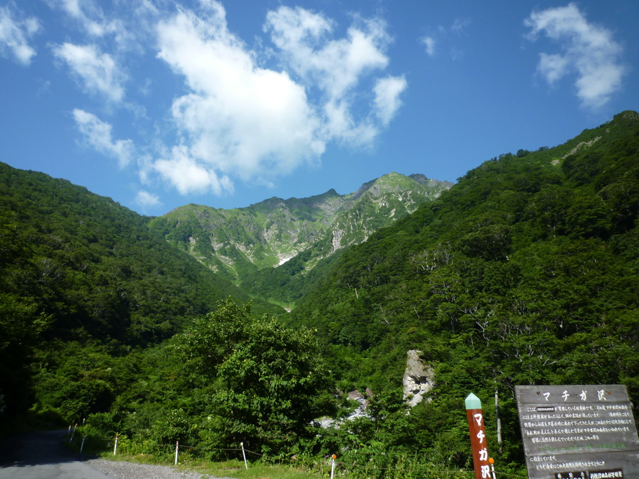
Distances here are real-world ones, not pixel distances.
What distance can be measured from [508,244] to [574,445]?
205 ft

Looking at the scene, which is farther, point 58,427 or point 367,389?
point 367,389

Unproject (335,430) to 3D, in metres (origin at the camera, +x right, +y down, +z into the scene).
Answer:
(0.72, 8.66, 14.58)

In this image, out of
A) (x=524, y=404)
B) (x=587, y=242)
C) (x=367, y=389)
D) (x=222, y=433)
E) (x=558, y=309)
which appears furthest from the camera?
(x=367, y=389)

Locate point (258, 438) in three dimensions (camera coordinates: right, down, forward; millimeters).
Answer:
(-2875, 9326, 15055)

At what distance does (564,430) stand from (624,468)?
1.54 metres

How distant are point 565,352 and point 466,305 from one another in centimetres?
1812

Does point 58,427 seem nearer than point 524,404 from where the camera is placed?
No

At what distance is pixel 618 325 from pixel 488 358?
986 centimetres

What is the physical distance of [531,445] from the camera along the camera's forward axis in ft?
19.5

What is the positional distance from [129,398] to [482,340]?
161 feet

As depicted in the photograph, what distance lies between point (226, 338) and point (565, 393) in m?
14.8

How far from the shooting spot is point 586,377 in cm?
2027

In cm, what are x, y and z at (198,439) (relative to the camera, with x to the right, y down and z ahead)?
(-737, 1215, 1955)

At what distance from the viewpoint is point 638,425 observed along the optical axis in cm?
1672

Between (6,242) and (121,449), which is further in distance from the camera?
(6,242)

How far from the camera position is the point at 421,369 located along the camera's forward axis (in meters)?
41.8

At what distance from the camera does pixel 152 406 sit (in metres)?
37.0

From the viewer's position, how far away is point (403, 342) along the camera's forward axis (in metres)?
50.4

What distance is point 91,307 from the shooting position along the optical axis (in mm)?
74125

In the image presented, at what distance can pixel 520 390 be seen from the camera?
6164 millimetres

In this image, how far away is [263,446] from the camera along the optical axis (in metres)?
14.0

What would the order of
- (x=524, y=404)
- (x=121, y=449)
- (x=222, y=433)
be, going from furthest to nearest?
(x=121, y=449), (x=222, y=433), (x=524, y=404)
